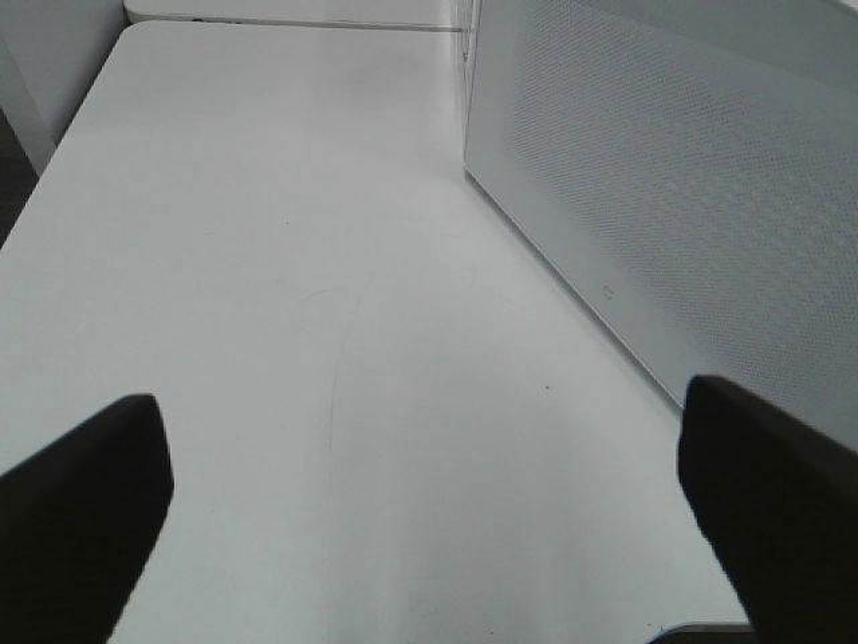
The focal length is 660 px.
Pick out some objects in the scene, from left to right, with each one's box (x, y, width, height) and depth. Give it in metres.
1. gray metal panel: [0, 0, 126, 142]; 0.597 m
2. gray metal panel: [467, 0, 391, 447]; 0.340 m

